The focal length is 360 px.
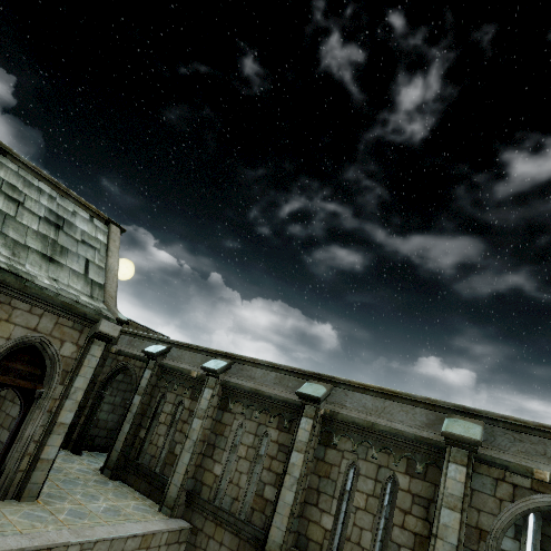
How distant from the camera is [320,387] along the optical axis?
9.78 m

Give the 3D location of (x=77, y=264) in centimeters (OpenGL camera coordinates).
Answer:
(-572, 26, -1021)

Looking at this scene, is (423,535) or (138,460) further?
(138,460)

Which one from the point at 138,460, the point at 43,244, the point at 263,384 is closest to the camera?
the point at 43,244

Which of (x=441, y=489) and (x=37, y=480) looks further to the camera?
(x=37, y=480)

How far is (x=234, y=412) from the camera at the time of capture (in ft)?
36.7

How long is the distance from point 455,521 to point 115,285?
1075cm

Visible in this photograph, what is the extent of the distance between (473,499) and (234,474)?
6.30 metres

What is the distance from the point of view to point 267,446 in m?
10.1

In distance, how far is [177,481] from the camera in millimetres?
10487

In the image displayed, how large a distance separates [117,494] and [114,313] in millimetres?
5866

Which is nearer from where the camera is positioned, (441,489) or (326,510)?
(441,489)

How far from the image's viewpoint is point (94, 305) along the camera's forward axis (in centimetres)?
954

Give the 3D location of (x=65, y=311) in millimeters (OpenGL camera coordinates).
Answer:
(-5366, -955, -8914)

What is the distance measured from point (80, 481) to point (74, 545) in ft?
13.7

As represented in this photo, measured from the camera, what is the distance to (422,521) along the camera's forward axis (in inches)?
300

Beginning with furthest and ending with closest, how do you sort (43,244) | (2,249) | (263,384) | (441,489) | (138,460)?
(138,460), (263,384), (43,244), (2,249), (441,489)

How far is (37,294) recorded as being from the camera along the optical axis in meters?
8.31

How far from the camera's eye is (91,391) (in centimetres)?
1449

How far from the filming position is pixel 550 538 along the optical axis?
341 inches

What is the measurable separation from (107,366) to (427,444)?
41.7 ft

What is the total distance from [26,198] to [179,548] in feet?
35.1

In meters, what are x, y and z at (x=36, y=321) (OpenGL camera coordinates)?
(-5.83, -1.15, -8.48)
